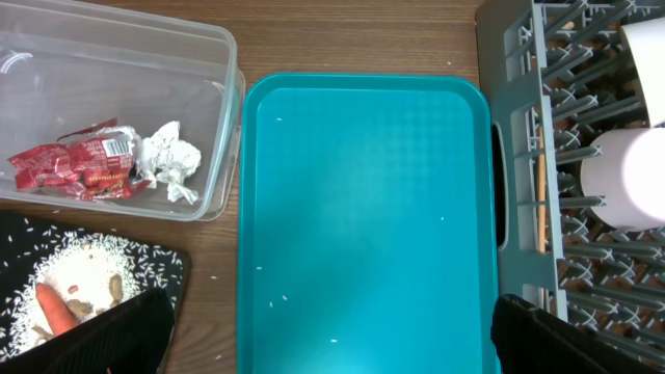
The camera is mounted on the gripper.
Input: what correction lines the end effector up with the carrot near (52, 306)? horizontal and vertical
Answer in a sentence.
Output: The horizontal and vertical correction to target the carrot near (52, 306) is 303 mm to the left and 202 mm down.
Input: Along the approach axis only, how far from the fingertips to the carrot near (52, 306)? Answer in a sentence.
Output: The remaining forward travel before the fingers are even with the carrot near (52, 306) is 195 mm.
